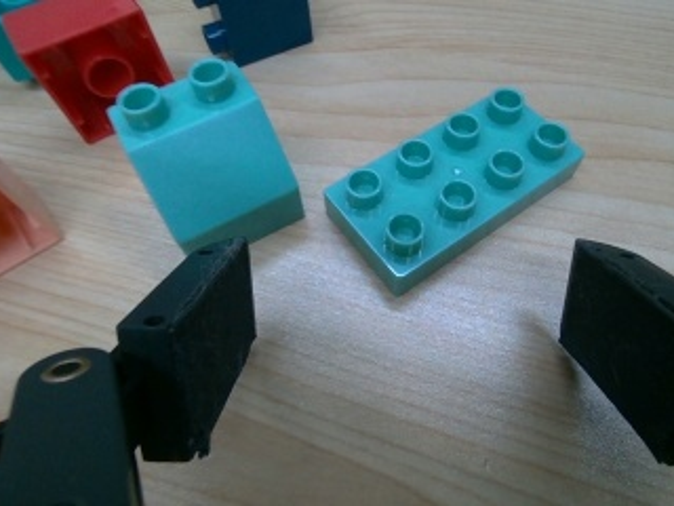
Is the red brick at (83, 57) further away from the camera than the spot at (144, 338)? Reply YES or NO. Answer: YES
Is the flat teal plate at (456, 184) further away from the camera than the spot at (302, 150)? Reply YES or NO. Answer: NO
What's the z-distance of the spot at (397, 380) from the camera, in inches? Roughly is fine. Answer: 4 in
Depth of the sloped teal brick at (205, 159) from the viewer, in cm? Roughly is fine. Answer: 10 cm
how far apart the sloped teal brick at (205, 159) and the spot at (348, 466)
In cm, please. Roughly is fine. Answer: 7 cm
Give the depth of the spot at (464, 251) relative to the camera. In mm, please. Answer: 115 mm
